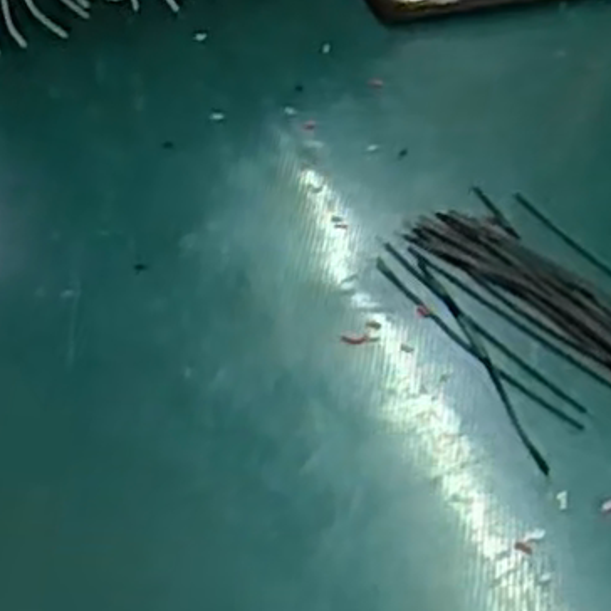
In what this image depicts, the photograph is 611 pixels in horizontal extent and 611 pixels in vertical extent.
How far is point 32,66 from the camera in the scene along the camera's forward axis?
1.348ft

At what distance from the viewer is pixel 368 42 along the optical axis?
1.404 ft

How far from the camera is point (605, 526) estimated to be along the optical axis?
1.007 ft

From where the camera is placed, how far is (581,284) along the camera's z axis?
35.4 centimetres

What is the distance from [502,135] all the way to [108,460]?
174mm

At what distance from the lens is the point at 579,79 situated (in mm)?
414

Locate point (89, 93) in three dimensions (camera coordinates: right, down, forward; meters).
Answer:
(-0.076, -0.075, 0.408)

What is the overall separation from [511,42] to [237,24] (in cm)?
10.1

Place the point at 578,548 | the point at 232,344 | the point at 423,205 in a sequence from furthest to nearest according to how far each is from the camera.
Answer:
the point at 423,205, the point at 232,344, the point at 578,548

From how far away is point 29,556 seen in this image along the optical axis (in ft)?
0.958

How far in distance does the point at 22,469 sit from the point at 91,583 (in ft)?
0.134

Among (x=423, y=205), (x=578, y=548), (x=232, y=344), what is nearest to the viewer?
(x=578, y=548)

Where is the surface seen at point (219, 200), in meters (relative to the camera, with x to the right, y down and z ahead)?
(-0.028, -0.034, 0.377)

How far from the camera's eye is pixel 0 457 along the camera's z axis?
31.5 centimetres

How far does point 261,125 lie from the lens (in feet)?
1.309

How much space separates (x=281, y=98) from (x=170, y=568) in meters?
0.180

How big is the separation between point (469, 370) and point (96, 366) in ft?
0.349

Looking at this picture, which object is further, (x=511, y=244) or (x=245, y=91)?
(x=245, y=91)

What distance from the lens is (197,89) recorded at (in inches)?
16.09

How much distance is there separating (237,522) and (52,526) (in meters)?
0.047

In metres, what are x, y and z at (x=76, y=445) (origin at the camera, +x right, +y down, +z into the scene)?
(-0.062, 0.038, 0.317)

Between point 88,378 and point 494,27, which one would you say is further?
point 494,27
